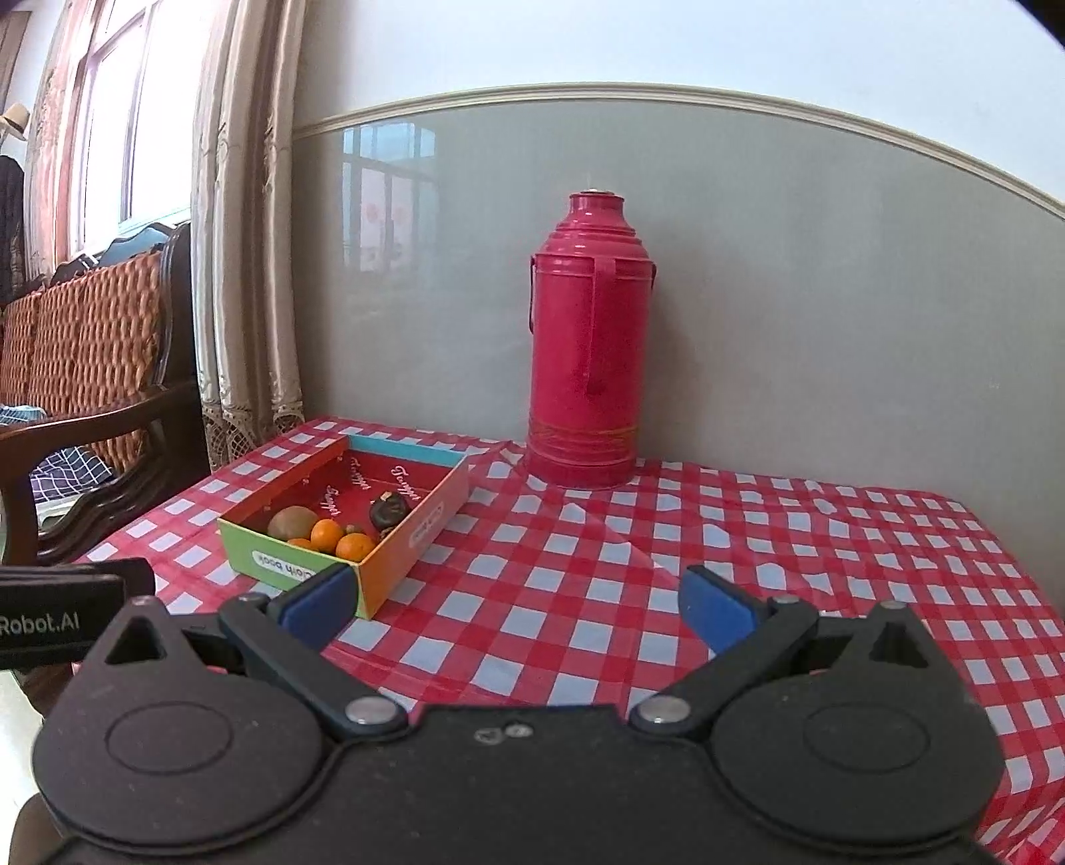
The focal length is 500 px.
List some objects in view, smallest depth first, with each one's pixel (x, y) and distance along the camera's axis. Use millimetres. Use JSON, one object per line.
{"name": "orange tangerine", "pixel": [354, 547], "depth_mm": 410}
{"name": "orange tangerine", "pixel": [325, 535], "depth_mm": 418}
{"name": "red checkered tablecloth", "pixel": [534, 592], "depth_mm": 423}
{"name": "brown kiwi fruit", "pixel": [291, 522], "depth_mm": 426}
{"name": "red thermos flask", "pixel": [592, 278], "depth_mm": 489}
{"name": "colorful cardboard box", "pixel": [339, 482], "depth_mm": 579}
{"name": "beige curtain", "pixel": [247, 370], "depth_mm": 764}

